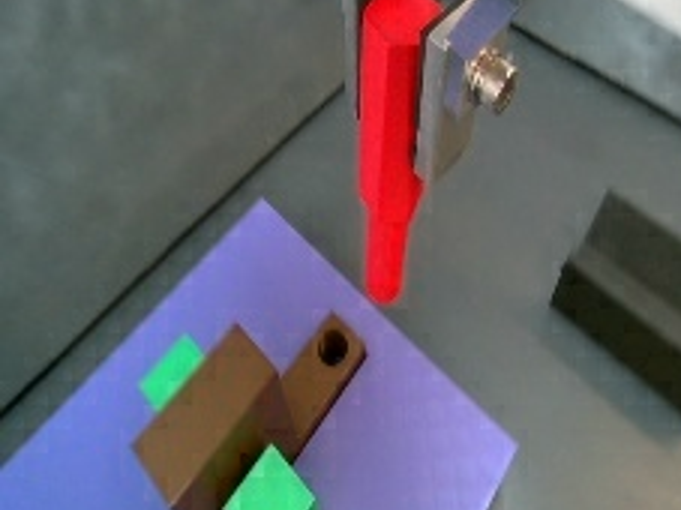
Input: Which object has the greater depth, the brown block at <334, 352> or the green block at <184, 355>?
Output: the brown block
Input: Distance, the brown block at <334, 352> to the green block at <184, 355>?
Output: 103 millimeters
